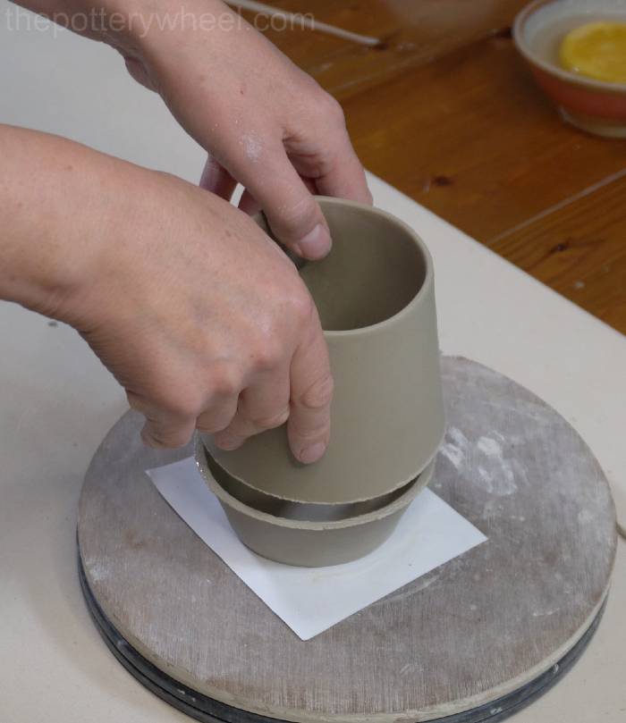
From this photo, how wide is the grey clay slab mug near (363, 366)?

around 4.2 inches

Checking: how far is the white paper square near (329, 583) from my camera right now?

around 29.2 inches

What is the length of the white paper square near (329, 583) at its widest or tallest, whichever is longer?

around 6.2 inches

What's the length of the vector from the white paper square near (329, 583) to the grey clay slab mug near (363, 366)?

around 5.0 inches

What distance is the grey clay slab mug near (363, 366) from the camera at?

around 26.3 inches

